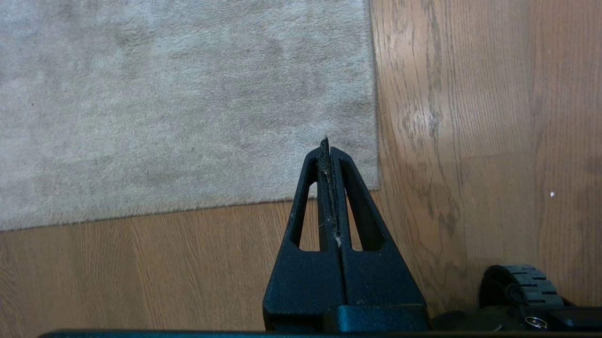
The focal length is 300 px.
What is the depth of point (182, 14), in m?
0.541
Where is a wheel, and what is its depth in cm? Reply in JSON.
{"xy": [515, 284], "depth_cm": 46.8}
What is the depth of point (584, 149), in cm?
53.9
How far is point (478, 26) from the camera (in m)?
0.528
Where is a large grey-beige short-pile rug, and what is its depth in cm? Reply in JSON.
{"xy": [174, 97], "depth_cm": 55.4}
